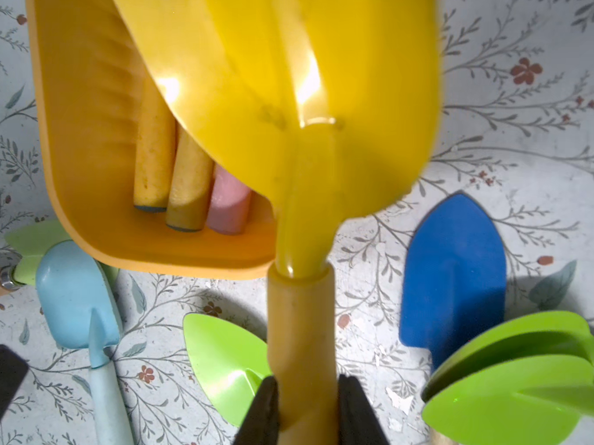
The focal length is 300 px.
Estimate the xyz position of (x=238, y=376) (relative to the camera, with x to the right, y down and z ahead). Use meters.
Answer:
(-0.045, 0.112, 0.234)

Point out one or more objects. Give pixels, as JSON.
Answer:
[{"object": "yellow shovel", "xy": [292, 56]}]

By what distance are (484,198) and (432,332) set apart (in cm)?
8.7

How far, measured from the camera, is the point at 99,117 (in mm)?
198

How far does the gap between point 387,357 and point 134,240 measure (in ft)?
0.60

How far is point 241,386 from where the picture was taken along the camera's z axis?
0.769 ft

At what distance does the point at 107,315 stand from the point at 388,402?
0.751 ft

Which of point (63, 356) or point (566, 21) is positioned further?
point (63, 356)

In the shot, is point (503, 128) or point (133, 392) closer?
point (503, 128)

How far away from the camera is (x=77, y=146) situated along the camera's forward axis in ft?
0.61

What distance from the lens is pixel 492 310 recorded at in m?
0.18

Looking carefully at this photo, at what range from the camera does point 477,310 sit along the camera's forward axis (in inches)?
7.11

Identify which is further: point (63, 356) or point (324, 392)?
point (63, 356)

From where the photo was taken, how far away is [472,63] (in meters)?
0.17

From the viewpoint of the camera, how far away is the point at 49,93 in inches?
6.85

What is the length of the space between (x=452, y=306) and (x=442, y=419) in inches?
2.41

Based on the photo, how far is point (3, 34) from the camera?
0.26 metres

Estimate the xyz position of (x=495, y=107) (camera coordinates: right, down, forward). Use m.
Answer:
(0.119, -0.065, 0.171)
